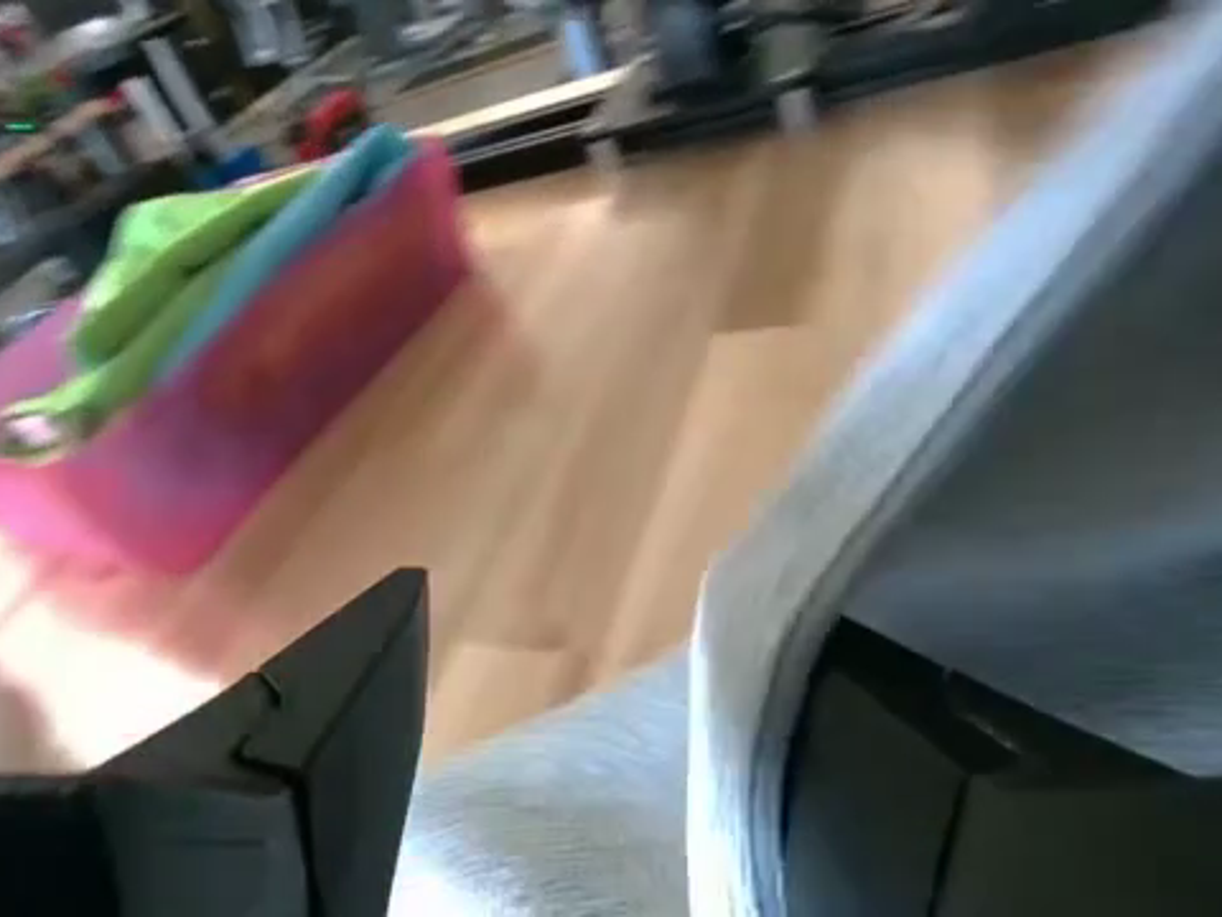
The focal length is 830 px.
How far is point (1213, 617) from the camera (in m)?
0.15
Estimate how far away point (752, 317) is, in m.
0.30
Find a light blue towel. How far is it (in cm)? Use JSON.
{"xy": [370, 161], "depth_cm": 37.7}
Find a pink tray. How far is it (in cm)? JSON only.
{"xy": [143, 497], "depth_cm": 30.8}
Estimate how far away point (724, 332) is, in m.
0.30
